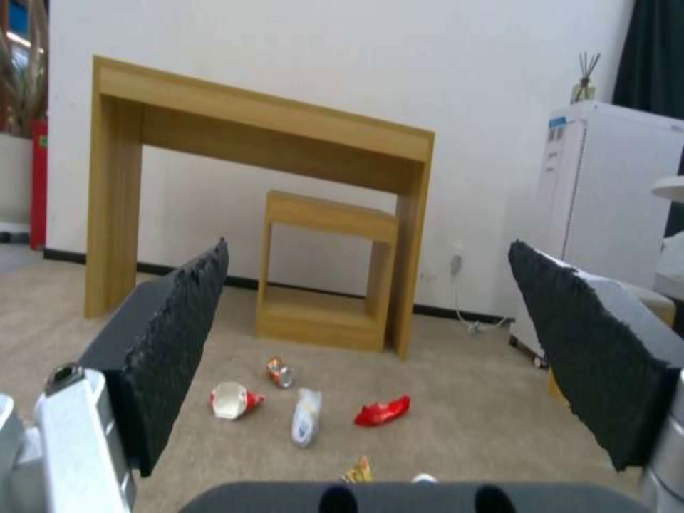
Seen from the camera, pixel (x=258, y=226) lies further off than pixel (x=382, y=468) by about 1.1m.
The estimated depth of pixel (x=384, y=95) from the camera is 2.0m.
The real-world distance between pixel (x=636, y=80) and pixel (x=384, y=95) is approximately 1.7m.
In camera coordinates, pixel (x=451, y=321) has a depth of 2.2m.
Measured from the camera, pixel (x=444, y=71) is 2.1m away.
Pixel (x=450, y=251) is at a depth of 2.2m.
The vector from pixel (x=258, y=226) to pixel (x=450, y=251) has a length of 1.2m.
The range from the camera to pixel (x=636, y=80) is 2.2m.
